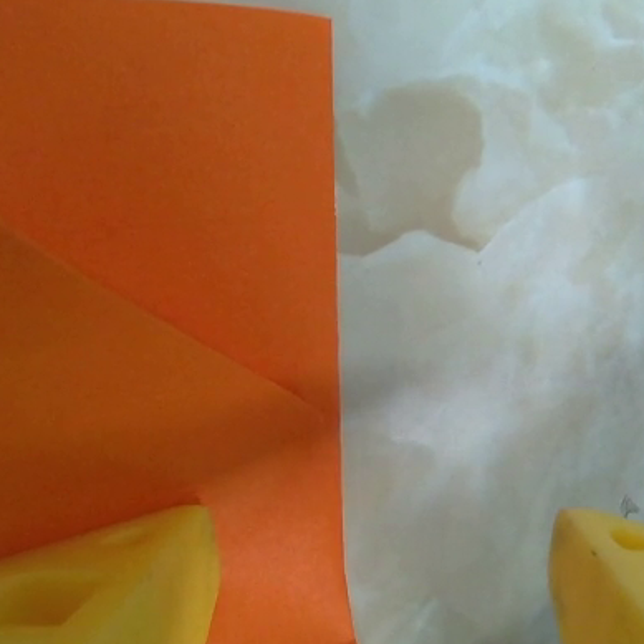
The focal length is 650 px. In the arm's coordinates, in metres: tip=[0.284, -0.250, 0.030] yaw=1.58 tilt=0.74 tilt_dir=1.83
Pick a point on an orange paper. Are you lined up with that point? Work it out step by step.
Orange paper: at (98, 221)
Spot straight below the gripper: (320, 494)
Error right in the picture ~ -0.029 m
Error up in the picture ~ 0.046 m
Picture right, in the arm's axes = (cos(yaw), sin(yaw)) = (cos(1.58), sin(1.58)) = (-0.009, 1.000)
Picture up, in the arm's axes = (-sin(yaw), cos(yaw)) = (-1.000, -0.009)
Move = error right * picture right + error up * picture up = -0.029 * (-0.009, 1.000) + 0.046 * (-1.000, -0.009) = (-0.046, -0.029) m
New position = tip + move = (0.284, -0.250) + (-0.046, -0.029) = (0.238, -0.279) m
Length of the move = sqrt((-0.046)**2 + (-0.029)**2) = 0.054 m
Lined up (within 0.02 m)? 0.054 >= 0.02, so no
